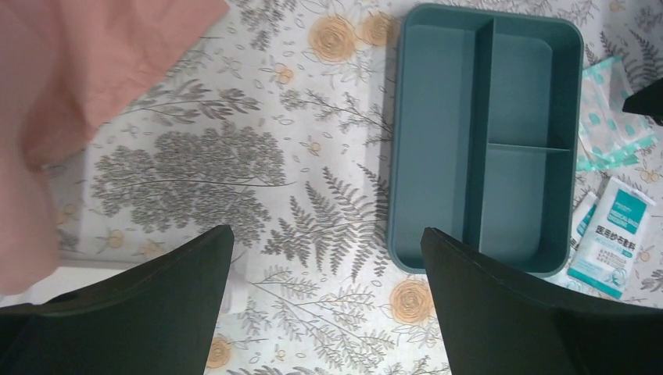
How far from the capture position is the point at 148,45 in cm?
25.9

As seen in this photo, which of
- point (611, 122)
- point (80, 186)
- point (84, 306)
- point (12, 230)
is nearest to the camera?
point (84, 306)

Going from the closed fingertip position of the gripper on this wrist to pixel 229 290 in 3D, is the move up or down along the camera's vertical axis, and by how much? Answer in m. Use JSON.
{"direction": "down", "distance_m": 0.056}

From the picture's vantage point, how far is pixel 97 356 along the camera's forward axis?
6.4cm

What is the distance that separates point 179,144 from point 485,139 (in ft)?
0.83

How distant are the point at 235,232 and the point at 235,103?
107mm

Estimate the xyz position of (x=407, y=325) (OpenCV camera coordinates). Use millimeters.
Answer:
(66, 119, 296)

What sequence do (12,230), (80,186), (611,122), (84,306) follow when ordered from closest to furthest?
(84,306) < (12,230) < (80,186) < (611,122)

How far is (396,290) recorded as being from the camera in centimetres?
29.4

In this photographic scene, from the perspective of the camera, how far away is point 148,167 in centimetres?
27.3

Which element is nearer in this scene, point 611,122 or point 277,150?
point 277,150

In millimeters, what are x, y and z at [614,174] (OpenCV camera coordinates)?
(264, -16, 312)

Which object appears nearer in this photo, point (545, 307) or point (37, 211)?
point (545, 307)

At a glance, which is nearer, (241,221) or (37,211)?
(37,211)

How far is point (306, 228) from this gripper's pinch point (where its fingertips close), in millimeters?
139

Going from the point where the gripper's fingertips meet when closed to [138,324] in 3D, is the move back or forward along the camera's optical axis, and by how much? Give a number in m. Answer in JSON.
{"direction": "back", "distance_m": 0.072}

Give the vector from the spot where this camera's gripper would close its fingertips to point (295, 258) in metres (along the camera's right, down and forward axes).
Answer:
(-0.030, 0.038, 0.136)

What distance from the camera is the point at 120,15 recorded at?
25.3 centimetres

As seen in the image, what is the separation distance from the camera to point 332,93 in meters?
0.29

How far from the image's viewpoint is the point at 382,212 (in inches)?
11.49

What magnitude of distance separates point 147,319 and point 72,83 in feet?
0.86

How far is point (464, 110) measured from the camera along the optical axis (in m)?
0.30

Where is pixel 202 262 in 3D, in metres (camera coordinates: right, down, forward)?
(-0.045, 0.024, 0.114)

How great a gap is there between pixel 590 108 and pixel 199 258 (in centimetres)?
35.7

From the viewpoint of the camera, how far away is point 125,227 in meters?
0.27

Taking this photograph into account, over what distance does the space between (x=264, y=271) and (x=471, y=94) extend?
237 mm

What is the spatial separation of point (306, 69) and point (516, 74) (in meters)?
0.19
